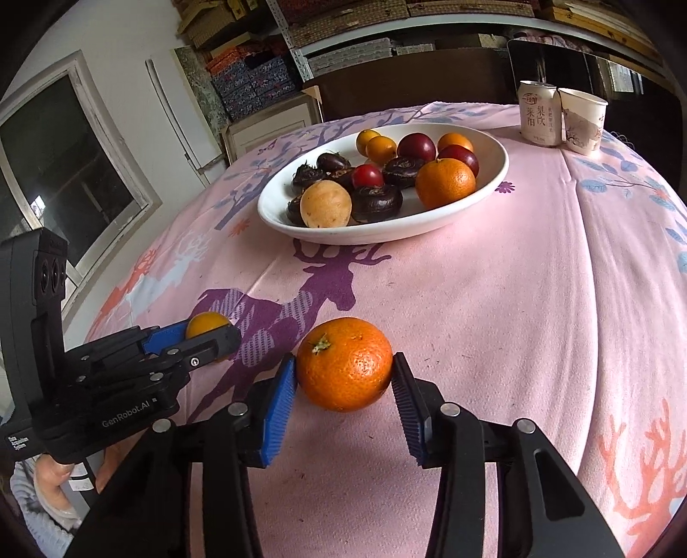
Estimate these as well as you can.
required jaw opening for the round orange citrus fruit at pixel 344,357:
0.040 meters
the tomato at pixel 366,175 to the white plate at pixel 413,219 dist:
0.092 meters
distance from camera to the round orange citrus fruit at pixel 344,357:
0.101 meters
